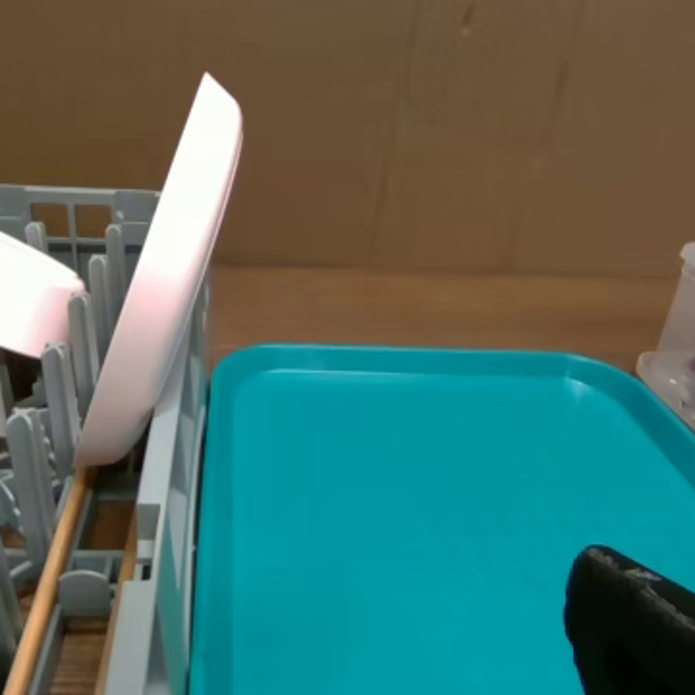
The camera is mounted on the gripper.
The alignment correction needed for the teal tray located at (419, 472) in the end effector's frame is 8.8 centimetres to the right and 15.4 centimetres down.
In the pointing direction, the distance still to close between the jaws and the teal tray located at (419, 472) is 22.8 centimetres.
